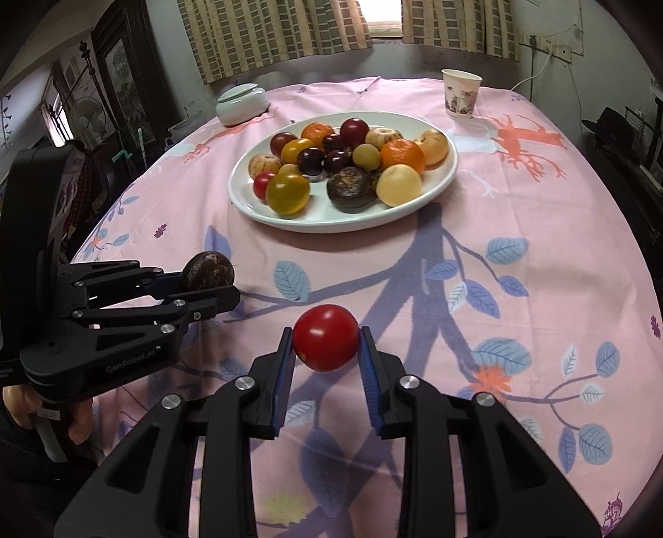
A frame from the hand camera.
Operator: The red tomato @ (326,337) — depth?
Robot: 4.1 inches.
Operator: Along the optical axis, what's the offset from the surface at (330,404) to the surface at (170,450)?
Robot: -3.6 inches.
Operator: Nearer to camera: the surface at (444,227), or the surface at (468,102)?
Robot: The surface at (444,227).
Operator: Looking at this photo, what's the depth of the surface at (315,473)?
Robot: 4.3 inches.
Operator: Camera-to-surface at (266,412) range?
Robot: 2.7 inches.
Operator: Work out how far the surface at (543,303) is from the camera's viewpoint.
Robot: 5.3 inches.
